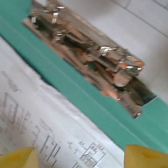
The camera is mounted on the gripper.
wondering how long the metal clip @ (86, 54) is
approximately 9.8 cm

